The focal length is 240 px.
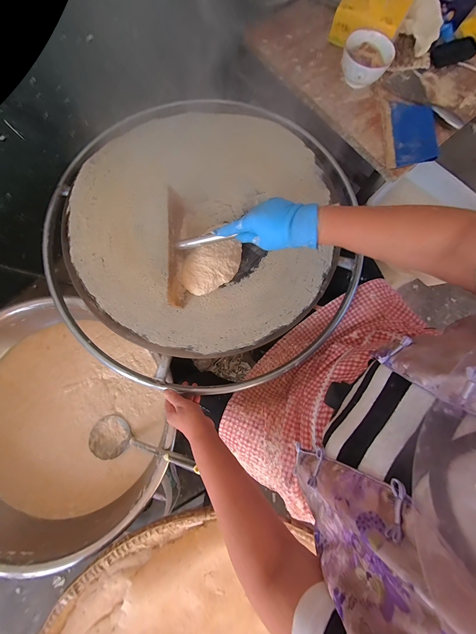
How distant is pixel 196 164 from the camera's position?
54.7cm

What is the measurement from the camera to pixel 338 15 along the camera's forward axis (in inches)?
24.12

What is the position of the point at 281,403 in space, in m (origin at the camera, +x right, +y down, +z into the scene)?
(0.097, 0.192, 0.533)

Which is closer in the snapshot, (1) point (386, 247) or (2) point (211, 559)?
(1) point (386, 247)

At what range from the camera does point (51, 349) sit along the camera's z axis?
0.706 meters

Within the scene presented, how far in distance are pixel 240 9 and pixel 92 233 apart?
95.9 centimetres

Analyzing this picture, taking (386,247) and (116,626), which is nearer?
(386,247)

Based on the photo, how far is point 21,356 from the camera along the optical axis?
0.690 meters

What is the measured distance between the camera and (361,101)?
626 millimetres

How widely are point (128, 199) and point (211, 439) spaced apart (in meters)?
0.513

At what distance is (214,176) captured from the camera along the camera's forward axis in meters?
0.548

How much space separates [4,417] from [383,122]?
1.282m

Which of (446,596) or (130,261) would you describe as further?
(130,261)

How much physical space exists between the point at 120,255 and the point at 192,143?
0.310 m

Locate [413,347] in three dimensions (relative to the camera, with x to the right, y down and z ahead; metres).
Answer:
(0.191, 0.033, 0.262)

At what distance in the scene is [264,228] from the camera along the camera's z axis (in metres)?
0.370

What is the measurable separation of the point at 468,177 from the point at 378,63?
1216mm

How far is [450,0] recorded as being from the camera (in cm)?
64.0

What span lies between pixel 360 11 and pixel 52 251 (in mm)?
941

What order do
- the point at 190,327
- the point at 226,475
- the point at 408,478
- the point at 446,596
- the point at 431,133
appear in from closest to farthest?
the point at 446,596 → the point at 408,478 → the point at 226,475 → the point at 190,327 → the point at 431,133

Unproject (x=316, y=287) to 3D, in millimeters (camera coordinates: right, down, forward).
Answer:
(160, -59, 491)

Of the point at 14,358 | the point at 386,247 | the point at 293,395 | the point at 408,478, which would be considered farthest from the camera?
the point at 14,358

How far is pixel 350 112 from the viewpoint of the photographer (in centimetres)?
61.2
